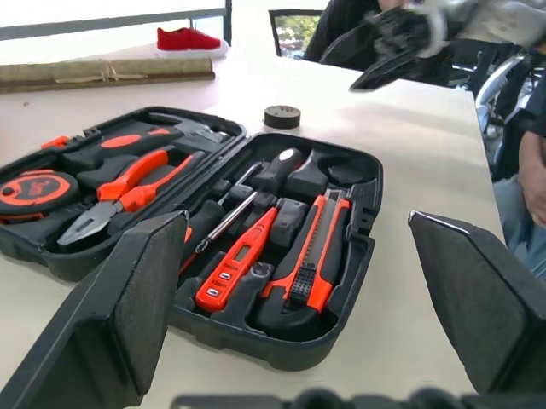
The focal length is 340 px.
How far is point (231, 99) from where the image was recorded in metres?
0.527

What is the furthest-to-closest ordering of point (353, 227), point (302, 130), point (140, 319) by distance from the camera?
point (302, 130), point (353, 227), point (140, 319)

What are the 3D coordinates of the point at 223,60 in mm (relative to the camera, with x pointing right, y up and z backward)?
(-109, 326, -746)

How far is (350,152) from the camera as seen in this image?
341 millimetres

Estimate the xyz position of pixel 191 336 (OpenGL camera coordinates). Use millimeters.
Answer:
(-45, -73, -186)

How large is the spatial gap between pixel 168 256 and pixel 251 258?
12.9 centimetres

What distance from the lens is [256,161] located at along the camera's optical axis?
1.100ft

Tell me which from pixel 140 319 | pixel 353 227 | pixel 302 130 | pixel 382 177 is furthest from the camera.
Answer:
pixel 302 130

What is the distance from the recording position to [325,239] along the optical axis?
23.0 cm

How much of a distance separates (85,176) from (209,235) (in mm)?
128

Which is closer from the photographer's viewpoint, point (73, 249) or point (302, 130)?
point (73, 249)

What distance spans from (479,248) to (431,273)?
0.021 metres

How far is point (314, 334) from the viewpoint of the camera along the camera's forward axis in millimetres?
175

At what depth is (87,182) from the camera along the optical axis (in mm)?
269

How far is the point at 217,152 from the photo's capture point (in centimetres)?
31.8

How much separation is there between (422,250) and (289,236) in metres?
0.145

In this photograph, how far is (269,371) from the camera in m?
0.173

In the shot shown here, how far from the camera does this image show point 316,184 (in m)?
0.296

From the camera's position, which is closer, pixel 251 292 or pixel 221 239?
pixel 251 292

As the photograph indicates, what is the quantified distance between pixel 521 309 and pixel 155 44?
0.879 m

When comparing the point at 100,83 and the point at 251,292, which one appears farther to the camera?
the point at 100,83

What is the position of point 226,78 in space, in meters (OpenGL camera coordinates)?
(-0.087, 0.237, -0.625)

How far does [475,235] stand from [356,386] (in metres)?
0.124
